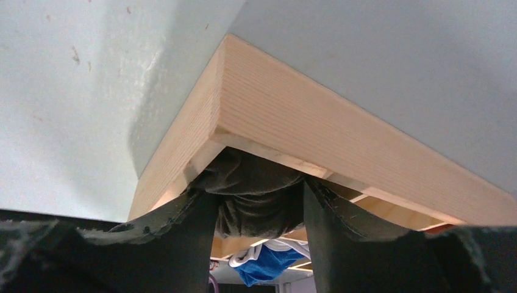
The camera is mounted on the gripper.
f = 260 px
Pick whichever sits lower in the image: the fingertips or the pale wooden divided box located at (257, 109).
the fingertips
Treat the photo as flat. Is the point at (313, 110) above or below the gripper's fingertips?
above
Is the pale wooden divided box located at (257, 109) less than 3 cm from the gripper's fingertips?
no
